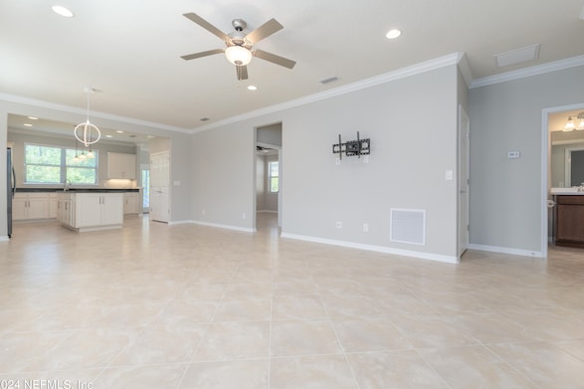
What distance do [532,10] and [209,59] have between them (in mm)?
3596

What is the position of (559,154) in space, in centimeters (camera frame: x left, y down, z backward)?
(-532, -79, -514)

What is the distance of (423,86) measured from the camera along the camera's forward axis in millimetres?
3669

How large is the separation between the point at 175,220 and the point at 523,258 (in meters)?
7.51

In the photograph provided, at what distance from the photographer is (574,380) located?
4.23 feet

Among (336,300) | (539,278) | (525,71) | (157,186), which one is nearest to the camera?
(336,300)

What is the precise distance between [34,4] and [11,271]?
9.23 feet

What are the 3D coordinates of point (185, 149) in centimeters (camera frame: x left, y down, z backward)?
(300, -127, -776)

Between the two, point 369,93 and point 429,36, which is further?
point 369,93

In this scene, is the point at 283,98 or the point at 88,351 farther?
the point at 283,98

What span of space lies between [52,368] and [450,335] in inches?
89.7

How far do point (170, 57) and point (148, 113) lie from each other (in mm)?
3167

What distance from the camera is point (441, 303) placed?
220cm

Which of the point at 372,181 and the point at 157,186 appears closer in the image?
the point at 372,181

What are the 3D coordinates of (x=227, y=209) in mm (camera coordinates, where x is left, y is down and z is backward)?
(1588, 367, -6749)

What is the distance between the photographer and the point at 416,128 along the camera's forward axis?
12.3 ft

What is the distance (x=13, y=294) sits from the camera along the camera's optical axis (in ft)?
8.10

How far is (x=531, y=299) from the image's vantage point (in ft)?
7.39

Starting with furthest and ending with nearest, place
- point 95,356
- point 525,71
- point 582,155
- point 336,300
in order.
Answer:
point 582,155, point 525,71, point 336,300, point 95,356

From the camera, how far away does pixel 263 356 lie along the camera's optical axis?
1.53 meters

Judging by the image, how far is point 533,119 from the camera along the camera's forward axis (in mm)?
3774

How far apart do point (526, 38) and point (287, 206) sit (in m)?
4.21

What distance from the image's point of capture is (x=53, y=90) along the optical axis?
191 inches
